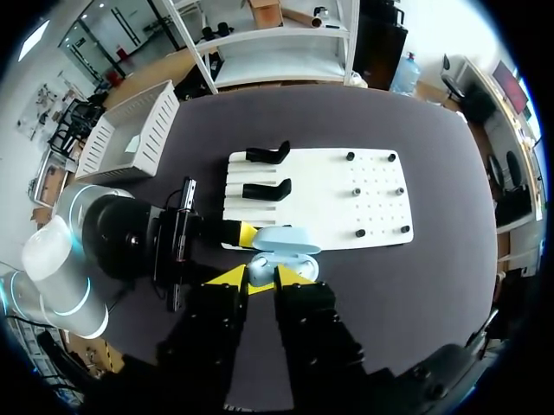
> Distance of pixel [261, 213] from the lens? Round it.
The camera sees pixel [261, 213] at a depth of 10 in.
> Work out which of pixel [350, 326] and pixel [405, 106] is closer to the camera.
Comparing pixel [350, 326] with pixel [405, 106], the nearer to the camera is pixel [350, 326].
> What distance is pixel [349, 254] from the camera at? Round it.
The z-distance from the camera to pixel [349, 254] is 9 in.
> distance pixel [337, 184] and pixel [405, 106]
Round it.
The Euclidean distance from pixel [337, 184] to pixel [405, 106] measures 12 in.
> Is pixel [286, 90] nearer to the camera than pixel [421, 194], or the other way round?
Weighing pixel [421, 194] against pixel [286, 90] for camera distance, the nearer is pixel [421, 194].
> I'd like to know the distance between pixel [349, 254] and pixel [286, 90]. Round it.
The distance from pixel [349, 254] to pixel [286, 90] is 14 in.
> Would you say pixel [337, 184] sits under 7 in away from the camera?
No
